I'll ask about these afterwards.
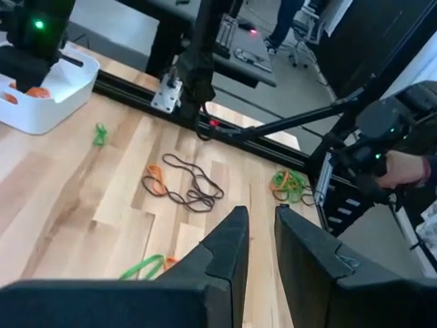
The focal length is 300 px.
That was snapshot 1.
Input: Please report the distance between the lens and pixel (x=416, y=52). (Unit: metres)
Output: Approximately 0.569 m.
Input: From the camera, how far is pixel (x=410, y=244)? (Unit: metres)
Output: Approximately 2.401 m.
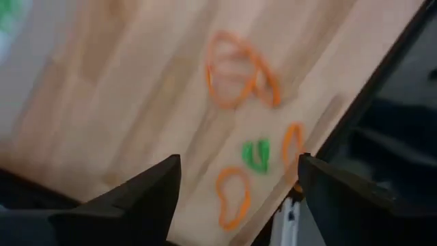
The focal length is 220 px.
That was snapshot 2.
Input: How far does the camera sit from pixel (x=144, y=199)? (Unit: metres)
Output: Approximately 0.067 m.
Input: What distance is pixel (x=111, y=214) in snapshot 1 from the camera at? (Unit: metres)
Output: Approximately 0.465 m.
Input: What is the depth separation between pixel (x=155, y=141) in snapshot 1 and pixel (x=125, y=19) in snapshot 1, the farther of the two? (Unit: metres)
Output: Approximately 2.690 m.
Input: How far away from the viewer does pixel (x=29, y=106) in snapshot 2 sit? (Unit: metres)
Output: Approximately 0.197 m.
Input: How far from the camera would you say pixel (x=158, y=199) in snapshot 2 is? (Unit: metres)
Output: Approximately 0.077 m.
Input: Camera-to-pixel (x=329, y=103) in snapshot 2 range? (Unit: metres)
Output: Approximately 0.239 m.
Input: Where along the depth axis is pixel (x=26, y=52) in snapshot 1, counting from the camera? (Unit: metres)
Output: Approximately 0.438 m.
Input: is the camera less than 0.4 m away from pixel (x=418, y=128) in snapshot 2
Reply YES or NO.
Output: YES.
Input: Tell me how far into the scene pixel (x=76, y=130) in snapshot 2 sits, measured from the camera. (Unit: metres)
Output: Approximately 0.208 m.
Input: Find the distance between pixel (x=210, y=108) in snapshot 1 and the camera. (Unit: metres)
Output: Approximately 0.826 m.
